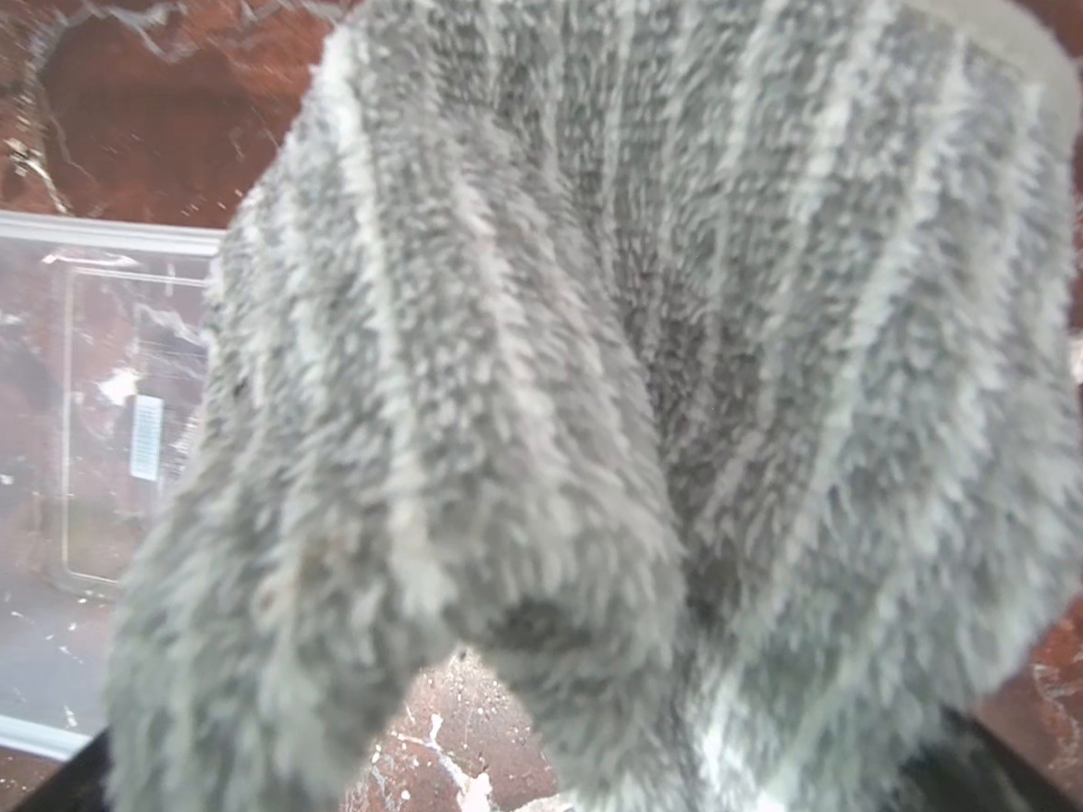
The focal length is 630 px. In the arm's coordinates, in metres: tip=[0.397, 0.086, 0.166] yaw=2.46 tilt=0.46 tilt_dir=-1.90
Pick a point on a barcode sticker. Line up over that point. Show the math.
Barcode sticker: pixel (149, 410)
Going straight down, the gripper lands at: (607, 440)
Offset right in the picture ≈ -0.206 m
Offset up in the picture ≈ 0.003 m
Picture right, in the arm's axes = (cos(yaw), sin(yaw)) = (cos(2.46), sin(2.46)) = (-0.777, 0.630)
Picture up, in the arm's axes = (-sin(yaw), cos(yaw)) = (-0.630, -0.777)
Move = offset right × picture right + offset up × picture up = -0.206 × (-0.777, 0.630) + 0.003 × (-0.630, -0.777) = (0.158, -0.132) m
New position = tip + move = (0.397, 0.086) + (0.158, -0.132) = (0.555, -0.046) m
Length of the move = √(0.158² + (-0.132)²) = 0.206 m
Already lined up (within 0.02 m)? 0.206 ≥ 0.02, so no
